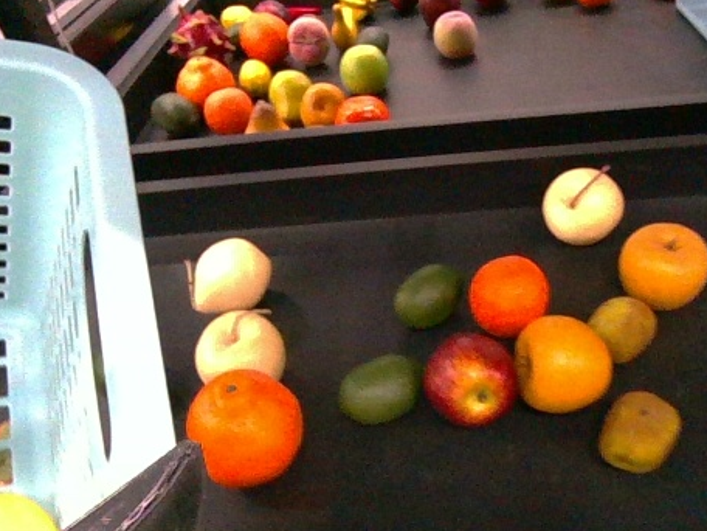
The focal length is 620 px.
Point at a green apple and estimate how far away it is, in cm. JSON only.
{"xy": [363, 67], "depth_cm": 105.2}
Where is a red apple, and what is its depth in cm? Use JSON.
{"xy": [470, 378], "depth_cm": 53.3}
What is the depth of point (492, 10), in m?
1.29
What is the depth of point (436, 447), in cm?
55.6
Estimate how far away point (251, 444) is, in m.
0.49
